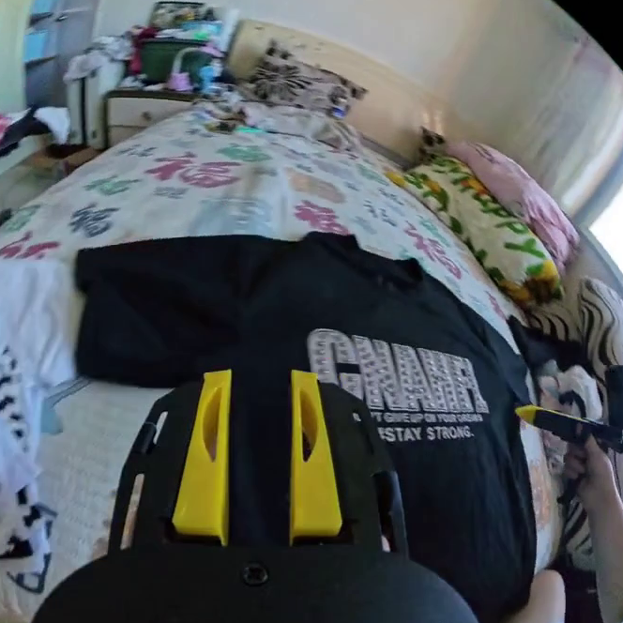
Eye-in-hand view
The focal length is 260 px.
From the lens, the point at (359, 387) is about 41 cm away.
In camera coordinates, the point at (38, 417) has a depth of 18 cm.
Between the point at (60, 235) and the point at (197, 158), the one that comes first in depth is the point at (60, 235).
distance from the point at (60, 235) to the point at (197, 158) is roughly 55 cm
